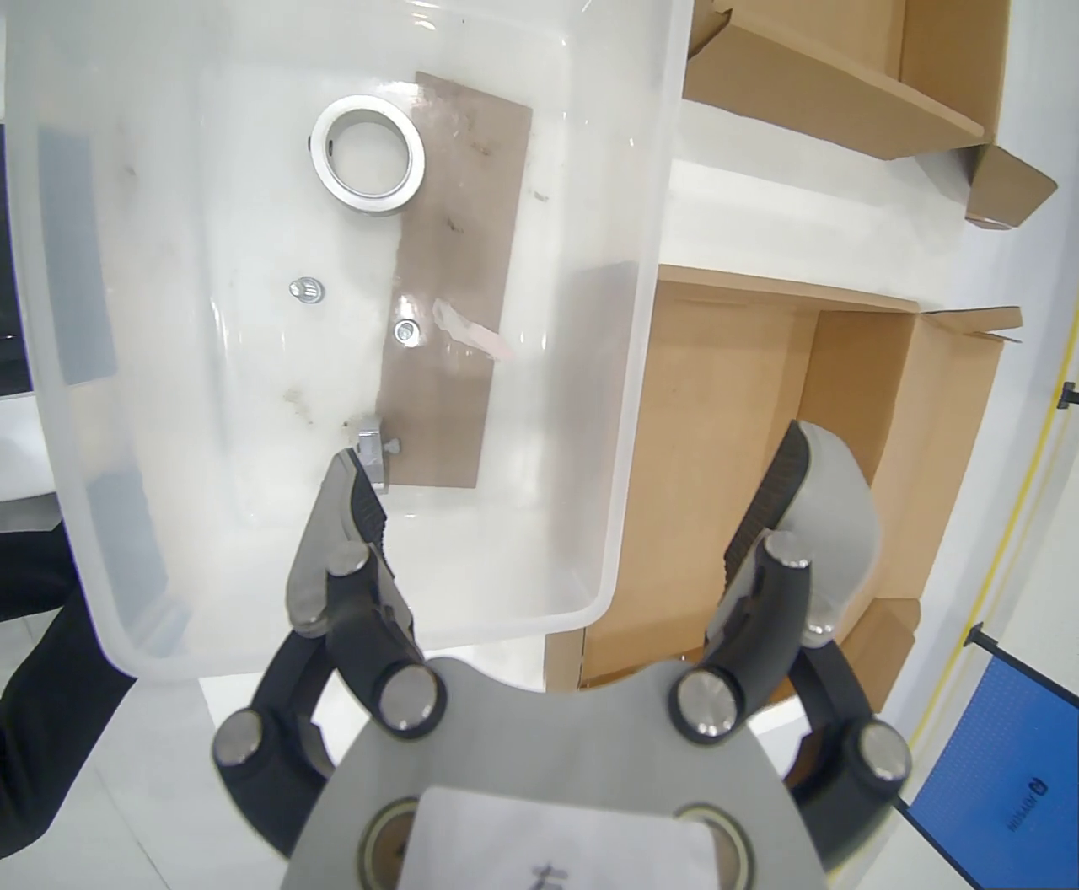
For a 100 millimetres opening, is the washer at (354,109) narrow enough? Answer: Yes.
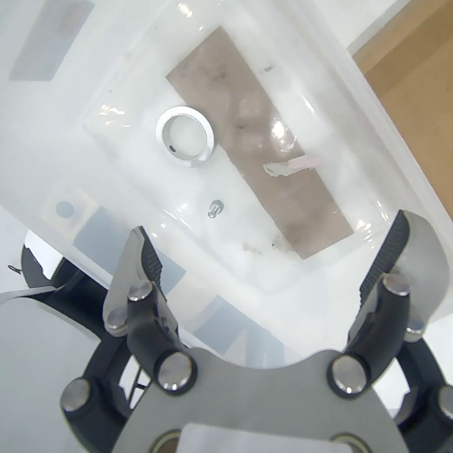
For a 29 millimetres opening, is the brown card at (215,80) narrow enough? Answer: No.
